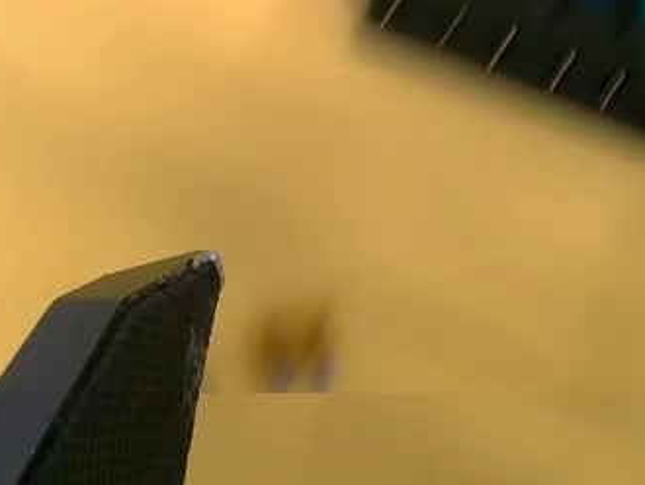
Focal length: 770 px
Input: How much farther than the surface at (x=131, y=280) is the surface at (x=595, y=87) from the camera, in mm? Roughly is fine.
Output: 114 mm.
Input: Give an estimate of the distance between the surface at (x=131, y=280) and the surface at (x=122, y=429). In mm, please. Roughly is fine.
Output: 19 mm.
Input: The surface at (x=391, y=44) or the surface at (x=65, y=335): which one is nearer the camera?
Output: The surface at (x=65, y=335).
Input: In terms of depth, which comes first from the camera: the surface at (x=122, y=429) or the surface at (x=644, y=88)?
Output: The surface at (x=122, y=429).
